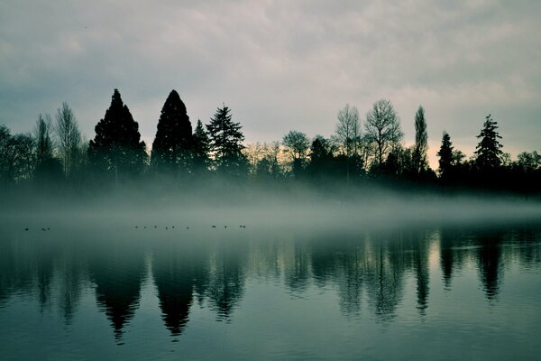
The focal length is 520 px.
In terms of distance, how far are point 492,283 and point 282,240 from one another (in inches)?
959

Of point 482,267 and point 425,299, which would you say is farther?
point 482,267

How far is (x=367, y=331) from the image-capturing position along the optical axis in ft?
60.0

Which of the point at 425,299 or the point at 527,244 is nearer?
the point at 425,299

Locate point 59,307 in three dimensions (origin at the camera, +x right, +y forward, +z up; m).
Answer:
(-9.26, 22.64, -5.55)

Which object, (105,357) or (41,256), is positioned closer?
(105,357)

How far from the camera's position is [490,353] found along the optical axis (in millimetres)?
15727

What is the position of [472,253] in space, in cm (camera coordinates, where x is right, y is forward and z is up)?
(1517, 3891, -546)

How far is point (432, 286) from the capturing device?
26.2m

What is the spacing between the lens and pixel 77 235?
57562mm

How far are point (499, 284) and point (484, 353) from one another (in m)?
12.1

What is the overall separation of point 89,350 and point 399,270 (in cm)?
2009

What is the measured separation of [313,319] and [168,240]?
33.5 m

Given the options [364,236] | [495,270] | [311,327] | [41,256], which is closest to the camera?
[311,327]

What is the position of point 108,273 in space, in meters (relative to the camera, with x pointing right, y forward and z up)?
(-9.84, 31.44, -5.62)

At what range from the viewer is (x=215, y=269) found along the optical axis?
3225 centimetres

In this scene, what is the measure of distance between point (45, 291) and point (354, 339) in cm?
1655

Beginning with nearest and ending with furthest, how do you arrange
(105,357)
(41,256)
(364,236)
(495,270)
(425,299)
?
(105,357), (425,299), (495,270), (41,256), (364,236)

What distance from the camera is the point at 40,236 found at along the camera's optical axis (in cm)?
5575

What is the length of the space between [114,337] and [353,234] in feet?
126

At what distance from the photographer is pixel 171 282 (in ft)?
92.5

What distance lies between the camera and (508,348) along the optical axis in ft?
53.0

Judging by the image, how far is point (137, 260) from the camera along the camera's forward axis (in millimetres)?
36906
